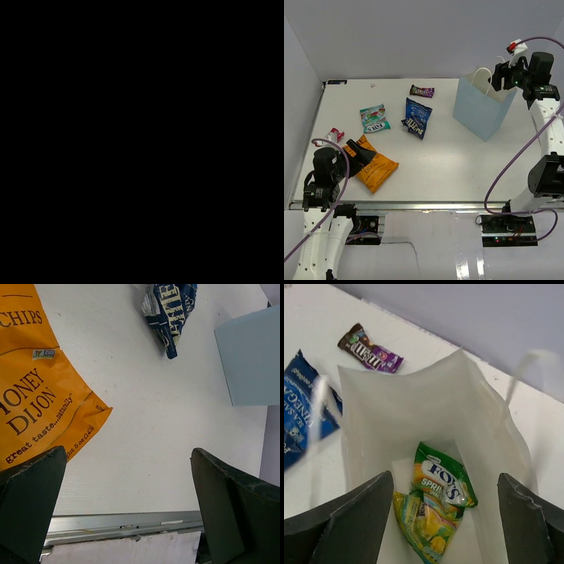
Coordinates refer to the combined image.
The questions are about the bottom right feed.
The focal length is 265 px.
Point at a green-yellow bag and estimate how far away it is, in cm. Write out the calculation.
Location: (432, 513)
Opposite edges: (407, 539), (455, 461)
Size in the image = sqrt((455 - 407)^2 + (539 - 461)^2) = 92 px
Real size: about 13.5 cm
Depth = focal length * real size / size in the image = 265 * 13.5 / 92 = 38.9 cm
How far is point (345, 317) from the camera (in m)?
0.556
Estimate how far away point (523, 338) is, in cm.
45.0
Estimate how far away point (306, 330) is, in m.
0.541
